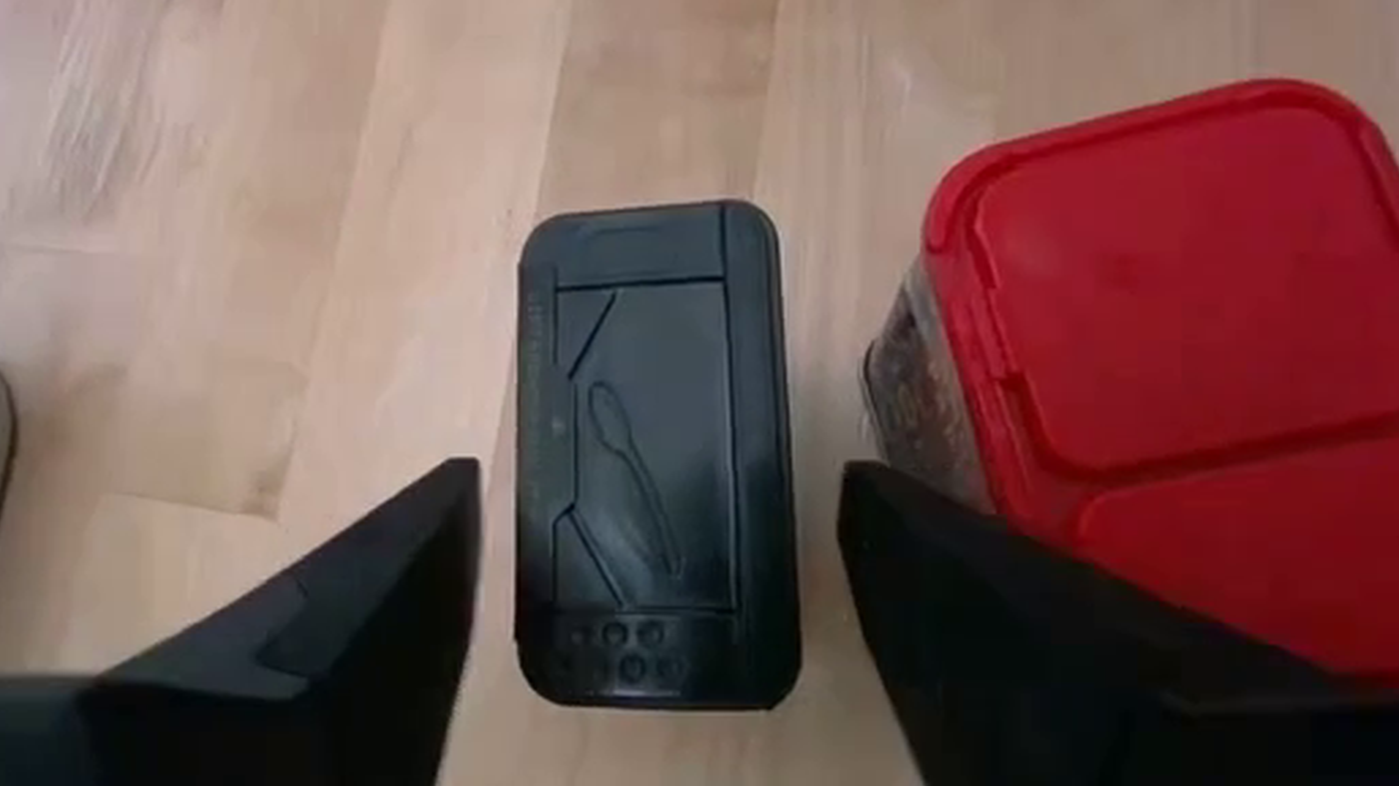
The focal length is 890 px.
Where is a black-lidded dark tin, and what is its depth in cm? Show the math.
Location: (651, 450)
Edge pixels: (658, 208), (658, 708)
Apparent size = 708 - 208 = 500 px
Physical size: about 5.6 cm
Distance from the camera = focal length * physical size / apparent size = 890 * 5.6 / 500 = 10.0 cm
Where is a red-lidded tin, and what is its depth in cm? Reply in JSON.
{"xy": [1160, 338], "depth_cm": 8.9}
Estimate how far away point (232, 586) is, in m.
0.191
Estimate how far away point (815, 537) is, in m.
0.170
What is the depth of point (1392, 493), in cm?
8.3
